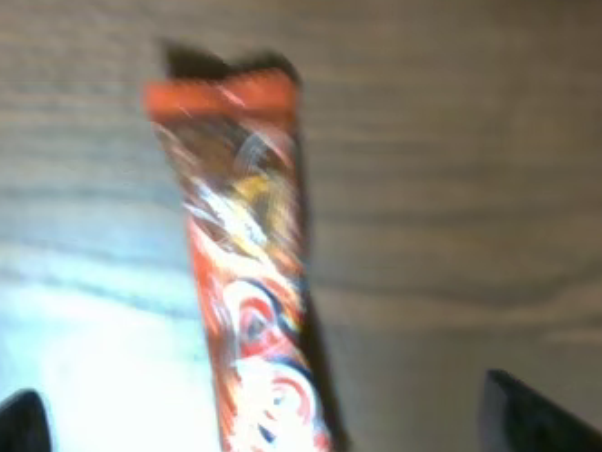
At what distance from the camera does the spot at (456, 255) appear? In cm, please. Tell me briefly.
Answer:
23.8 centimetres from the camera.
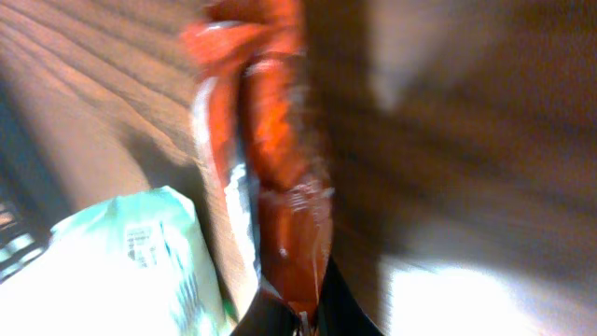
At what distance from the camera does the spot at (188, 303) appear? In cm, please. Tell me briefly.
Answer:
13.2 centimetres from the camera.
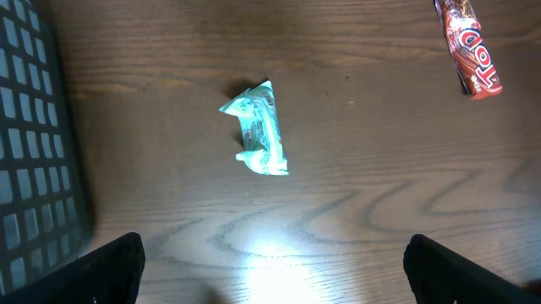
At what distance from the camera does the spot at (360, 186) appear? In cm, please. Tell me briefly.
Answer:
39.3 centimetres from the camera.
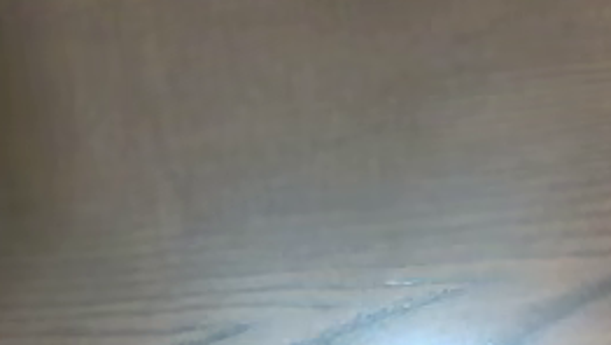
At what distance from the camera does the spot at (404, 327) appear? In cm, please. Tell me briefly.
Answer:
38.0 centimetres from the camera.
